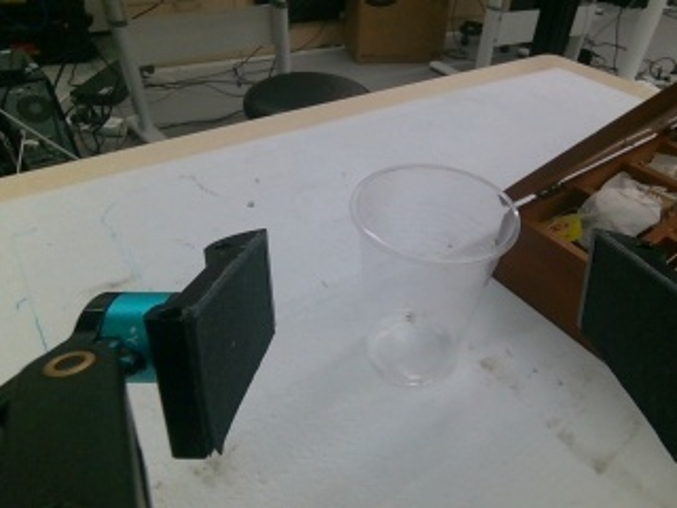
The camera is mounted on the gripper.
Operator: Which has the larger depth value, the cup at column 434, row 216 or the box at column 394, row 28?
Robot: The box, I'd say.
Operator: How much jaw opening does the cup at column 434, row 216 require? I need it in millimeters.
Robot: Something like 55 millimeters.
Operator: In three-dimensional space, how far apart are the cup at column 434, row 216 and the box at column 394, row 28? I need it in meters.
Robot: The distance is about 2.588 meters.
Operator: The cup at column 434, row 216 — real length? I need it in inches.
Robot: About 4.1 inches.
